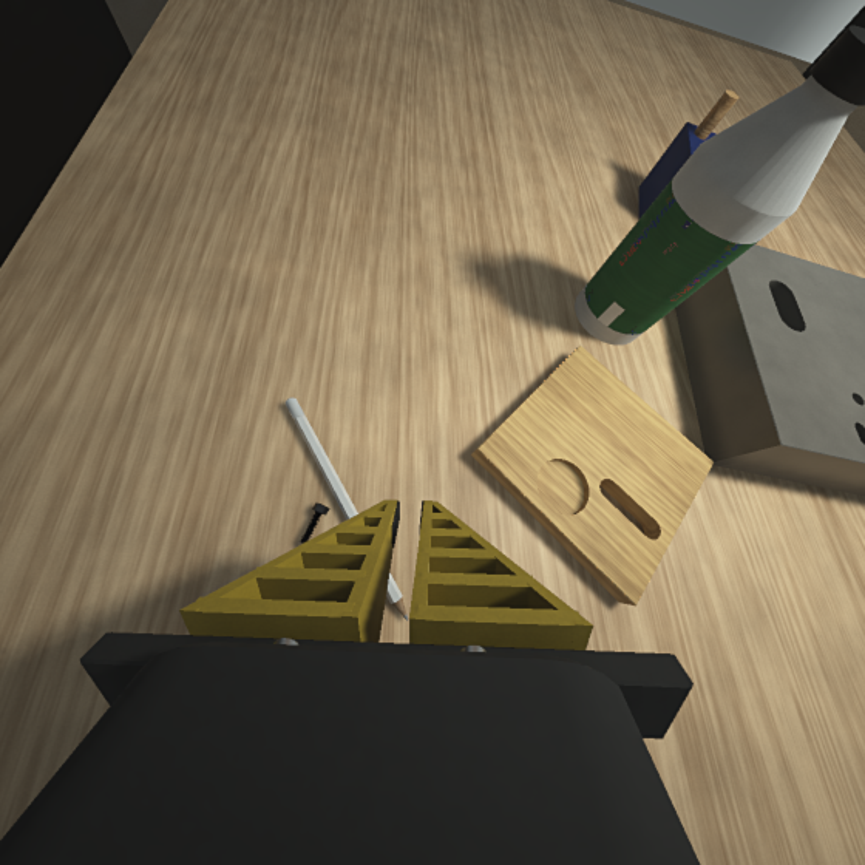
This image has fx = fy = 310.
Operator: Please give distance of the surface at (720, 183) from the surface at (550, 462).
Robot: 18 cm.
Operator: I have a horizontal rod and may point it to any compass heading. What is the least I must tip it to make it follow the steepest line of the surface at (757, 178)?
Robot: 59 degrees.
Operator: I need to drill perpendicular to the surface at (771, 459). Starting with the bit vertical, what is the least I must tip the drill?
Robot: 90 degrees.
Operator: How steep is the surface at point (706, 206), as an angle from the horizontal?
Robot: 90 degrees.
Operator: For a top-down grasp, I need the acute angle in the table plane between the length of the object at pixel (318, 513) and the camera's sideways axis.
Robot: 69 degrees.
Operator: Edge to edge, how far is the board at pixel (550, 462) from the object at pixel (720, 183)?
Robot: 3 cm.
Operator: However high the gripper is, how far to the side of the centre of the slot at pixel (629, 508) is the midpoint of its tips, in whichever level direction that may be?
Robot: 15 cm.
